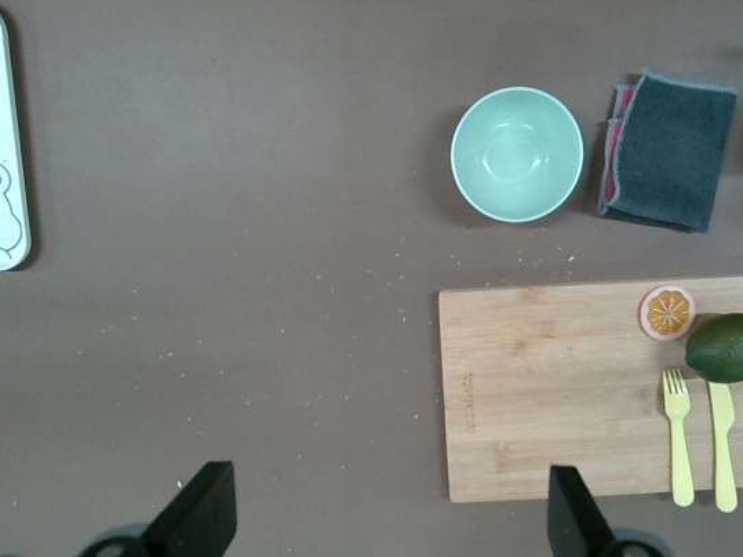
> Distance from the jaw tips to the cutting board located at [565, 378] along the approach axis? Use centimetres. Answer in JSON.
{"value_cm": 38.9}
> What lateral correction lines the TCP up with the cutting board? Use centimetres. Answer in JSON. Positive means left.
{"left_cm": -15.5}
